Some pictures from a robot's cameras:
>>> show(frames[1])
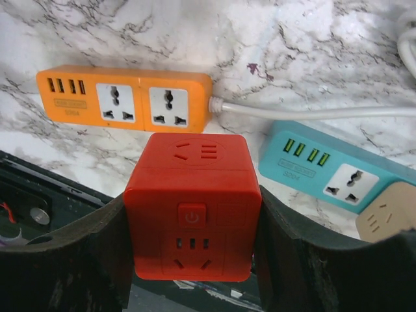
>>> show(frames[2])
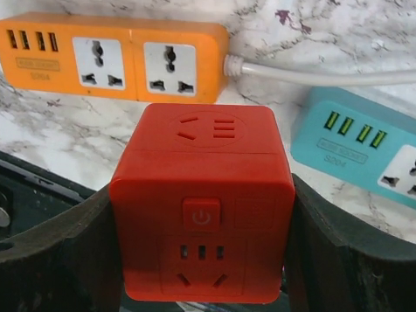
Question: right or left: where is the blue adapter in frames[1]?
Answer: right

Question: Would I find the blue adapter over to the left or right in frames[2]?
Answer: right

